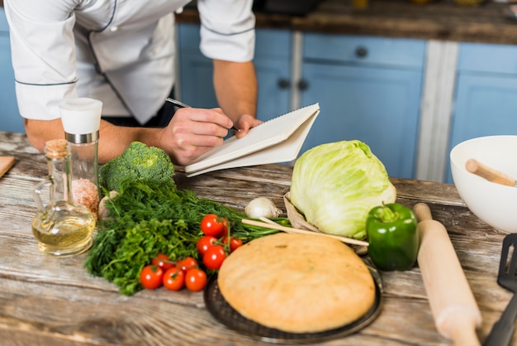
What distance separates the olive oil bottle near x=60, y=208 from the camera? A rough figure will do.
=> 5 ft
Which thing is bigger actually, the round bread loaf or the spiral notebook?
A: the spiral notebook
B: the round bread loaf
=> A
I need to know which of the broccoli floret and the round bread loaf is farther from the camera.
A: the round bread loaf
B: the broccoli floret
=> B
